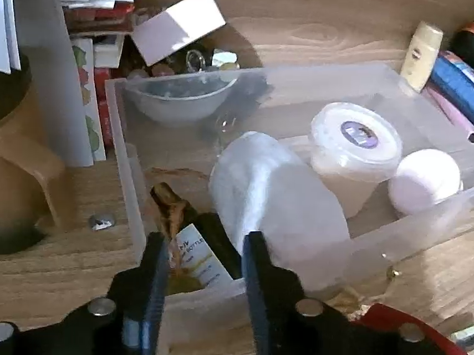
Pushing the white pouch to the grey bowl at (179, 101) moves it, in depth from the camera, farther
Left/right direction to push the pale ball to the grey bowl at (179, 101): left.
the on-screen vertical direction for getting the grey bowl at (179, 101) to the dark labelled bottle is down
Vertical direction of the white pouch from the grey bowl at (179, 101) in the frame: down
